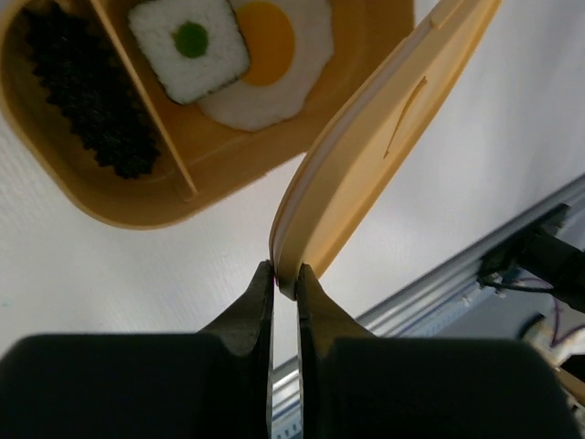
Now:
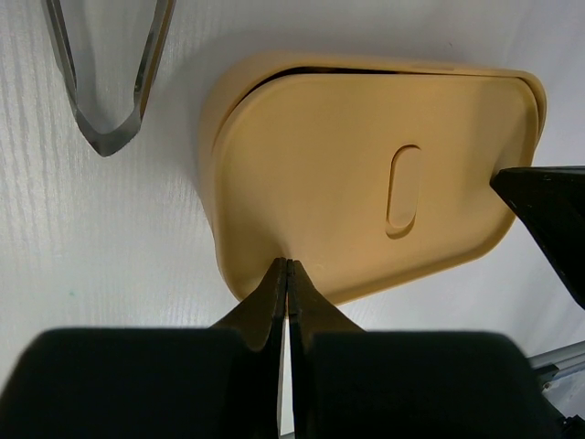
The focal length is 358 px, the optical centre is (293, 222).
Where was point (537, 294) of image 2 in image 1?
[517, 139]
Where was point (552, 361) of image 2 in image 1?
[561, 201]
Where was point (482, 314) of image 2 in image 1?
[459, 180]
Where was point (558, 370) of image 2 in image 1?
[569, 208]
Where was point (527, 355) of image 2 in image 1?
[531, 202]
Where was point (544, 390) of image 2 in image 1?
[562, 230]
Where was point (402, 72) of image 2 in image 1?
out of view
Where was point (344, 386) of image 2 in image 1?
on the gripper
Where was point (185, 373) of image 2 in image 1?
on the gripper
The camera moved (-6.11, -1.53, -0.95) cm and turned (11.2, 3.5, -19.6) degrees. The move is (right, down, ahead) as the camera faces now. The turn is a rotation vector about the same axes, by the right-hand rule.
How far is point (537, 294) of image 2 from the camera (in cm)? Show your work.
Match in image 1: (517, 139)
Lens distortion: small
With the camera's turn undone = (517, 139) rotated by (-11.2, -3.5, 19.6) degrees = (489, 283)
Shift in x = 489 - 537 = -48 px
Pixels from centre = 489 - 293 = 196 px
Depth = (focal length * move right - pixels from centre * move ahead) / shift = (358 * (-6.11) - 196 * (-0.95)) / (-48) = (-2187.38 - (-186.2)) / (-48) = -2001.18 / (-48) = 41.7 cm
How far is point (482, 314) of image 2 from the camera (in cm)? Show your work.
Match in image 1: (459, 180)
Lens distortion: small
With the camera's turn undone = (459, 180) rotated by (-11.2, -3.5, 19.6) degrees = (428, 303)
Shift in x = 428 - 482 = -54 px
Pixels from centre = 428 - 293 = 135 px
Depth = (focal length * move right - pixels from centre * move ahead) / shift = (358 * (-6.11) - 135 * (-0.95)) / (-54) = (-2187.38 - (-128.25)) / (-54) = -2059.13 / (-54) = 38.1 cm
